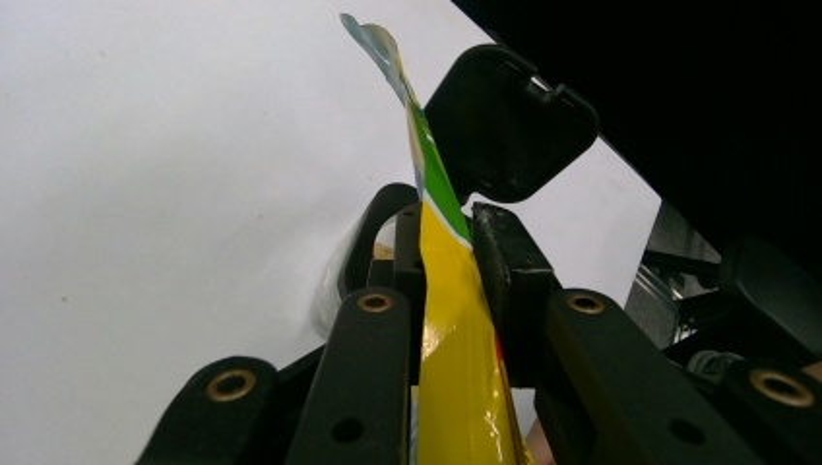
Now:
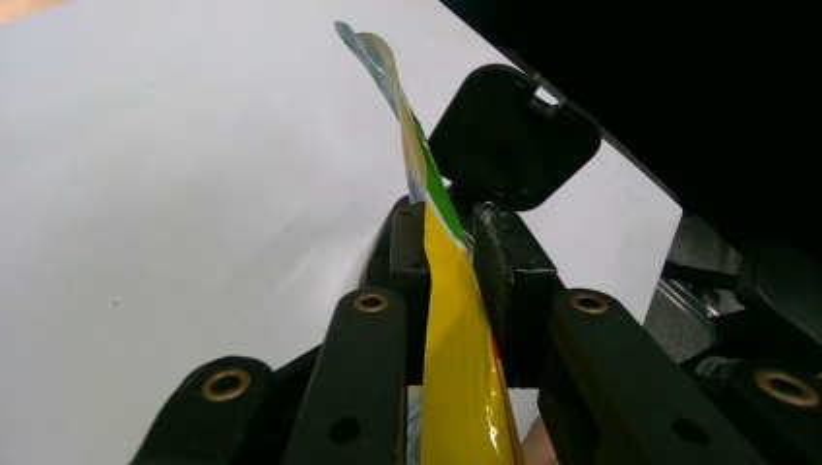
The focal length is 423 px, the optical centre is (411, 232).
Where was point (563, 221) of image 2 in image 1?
[546, 212]
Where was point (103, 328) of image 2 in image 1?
[51, 328]
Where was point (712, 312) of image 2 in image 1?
[676, 296]
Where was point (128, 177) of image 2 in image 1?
[79, 158]
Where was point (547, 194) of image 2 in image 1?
[538, 186]
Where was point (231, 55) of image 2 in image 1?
[196, 24]
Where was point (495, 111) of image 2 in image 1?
[487, 96]
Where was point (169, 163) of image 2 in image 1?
[126, 144]
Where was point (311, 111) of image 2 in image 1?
[285, 89]
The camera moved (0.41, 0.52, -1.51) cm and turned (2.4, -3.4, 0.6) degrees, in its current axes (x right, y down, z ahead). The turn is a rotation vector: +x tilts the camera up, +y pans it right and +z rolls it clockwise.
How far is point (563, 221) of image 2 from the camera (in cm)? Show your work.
Same point in image 1: (546, 212)
Lens distortion: small
Corrected for the turn = (546, 212) rotated by (-2.4, 3.4, -0.6) degrees = (574, 228)
Disparity in x = 574 − 563 = 11 px
Pixels from centre = 574 − 411 = 163 px
Depth = (focal length × move right − pixels from centre × move ahead) ÷ disparity = (423 × 0.41 − 163 × (-1.51)) ÷ 11 = (173.43 − (-246.13)) ÷ 11 = 419.56 ÷ 11 = 38.1 cm
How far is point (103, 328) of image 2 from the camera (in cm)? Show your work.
Same point in image 1: (51, 328)
Lens distortion: small
Corrected for the turn = (51, 328) rotated by (-2.4, 3.4, -0.6) degrees = (90, 345)
Disparity in y = 345 − 328 = 17 px
Pixels from centre = 345 − 232 = 113 px
Depth = (focal length × move down − pixels from centre × move ahead) ÷ disparity = (423 × 0.52 − 113 × (-1.51)) ÷ 17 = (219.96 − (-170.63)) ÷ 17 = 390.59 ÷ 17 = 23.0 cm
